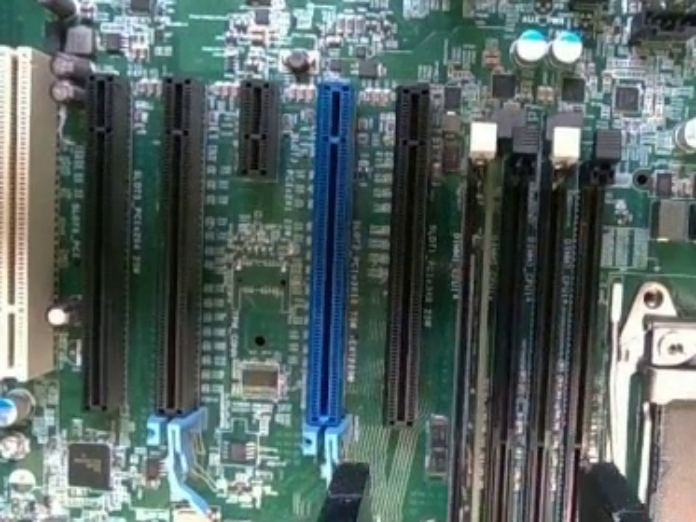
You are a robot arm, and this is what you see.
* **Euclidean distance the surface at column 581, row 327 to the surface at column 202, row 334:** 10.4 cm
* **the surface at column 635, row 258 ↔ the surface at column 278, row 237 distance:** 9.7 cm
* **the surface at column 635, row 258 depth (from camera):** 19.4 cm
